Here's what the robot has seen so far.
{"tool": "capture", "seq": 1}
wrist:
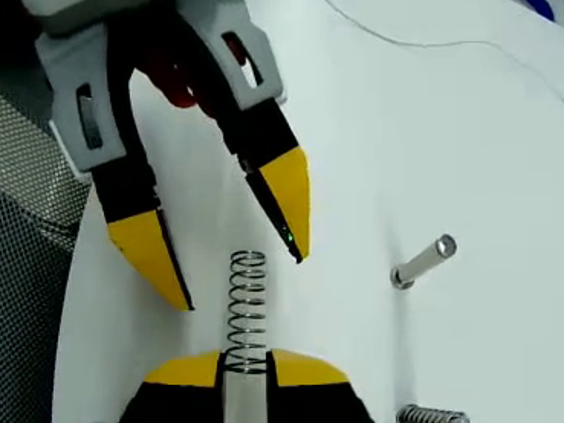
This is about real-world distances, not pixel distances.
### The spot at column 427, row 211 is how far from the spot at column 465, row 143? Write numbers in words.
Four inches

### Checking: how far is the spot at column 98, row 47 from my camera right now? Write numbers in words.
Four inches

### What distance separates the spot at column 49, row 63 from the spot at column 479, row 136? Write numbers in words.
Thirteen inches

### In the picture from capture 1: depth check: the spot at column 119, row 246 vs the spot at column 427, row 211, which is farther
The spot at column 427, row 211

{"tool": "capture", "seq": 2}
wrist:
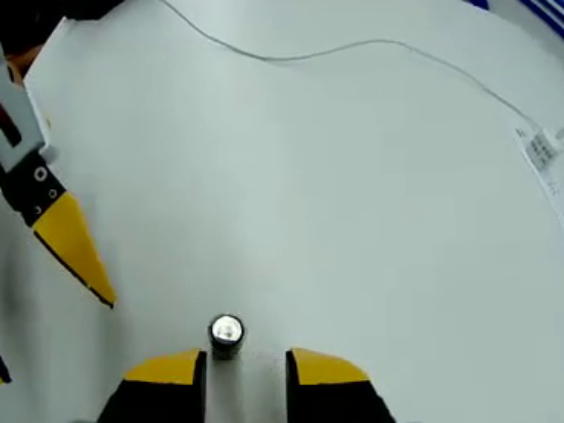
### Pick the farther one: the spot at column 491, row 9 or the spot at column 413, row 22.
The spot at column 491, row 9

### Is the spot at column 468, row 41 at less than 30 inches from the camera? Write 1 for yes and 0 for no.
1

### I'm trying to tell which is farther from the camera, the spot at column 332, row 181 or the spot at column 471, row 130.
The spot at column 471, row 130

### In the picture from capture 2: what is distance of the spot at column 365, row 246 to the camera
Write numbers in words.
Eight inches

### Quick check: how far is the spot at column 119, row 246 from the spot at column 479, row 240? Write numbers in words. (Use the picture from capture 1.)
Nine inches

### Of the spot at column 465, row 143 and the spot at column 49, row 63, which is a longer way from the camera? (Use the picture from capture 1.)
The spot at column 465, row 143

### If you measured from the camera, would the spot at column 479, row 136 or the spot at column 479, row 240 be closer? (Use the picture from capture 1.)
The spot at column 479, row 240

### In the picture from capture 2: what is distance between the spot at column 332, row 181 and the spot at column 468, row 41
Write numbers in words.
Eighteen inches

